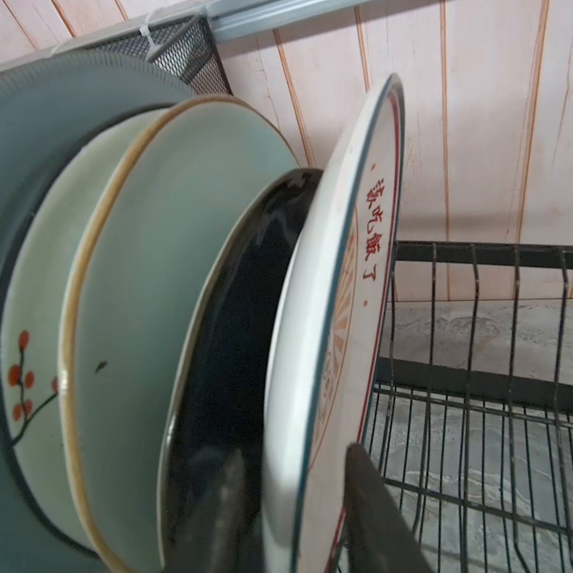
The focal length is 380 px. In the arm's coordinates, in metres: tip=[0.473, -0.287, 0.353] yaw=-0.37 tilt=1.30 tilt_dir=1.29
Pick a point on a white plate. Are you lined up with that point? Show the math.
White plate: pixel (324, 341)
Where the gripper would land if lowered straight down: (289, 471)
Error right in the image: about 0.017 m
Error up in the image: about 0.012 m
Image right, in the arm's axes = (cos(yaw), sin(yaw)) = (cos(-0.37), sin(-0.37)) = (0.932, -0.362)
Image up, in the arm's axes = (-sin(yaw), cos(yaw)) = (0.362, 0.932)
Move = error right * image right + error up * image up = 0.017 * (0.932, -0.362) + 0.012 * (0.362, 0.932) = (0.020, 0.005) m
Target = tip + move = (0.473, -0.287) + (0.020, 0.005) = (0.493, -0.282) m
Distance to move = sqrt(0.020^2 + 0.005^2) = 0.021 m
Lined up (within 0.02 m)? 0.021 >= 0.02, so no
